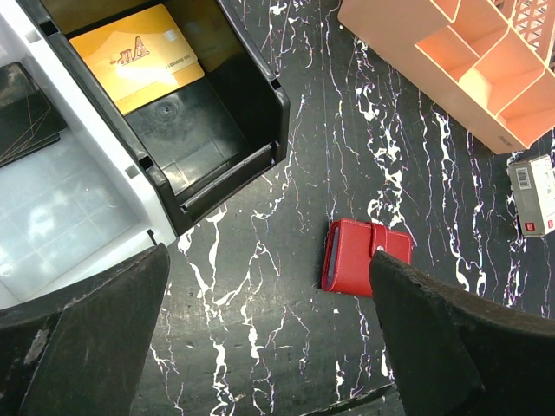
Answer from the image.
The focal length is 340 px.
<question>Is the gripper situated to the left of the yellow card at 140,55?</question>
<answer>no</answer>
<question>If the robot picked up the red holder at 357,238, would it need to carry it left or right to reach the yellow card?</question>
<answer>left</answer>
<question>The yellow card remains still. In the picture, must the red holder at 357,238 travel down or up to get to it?</question>
<answer>up</answer>
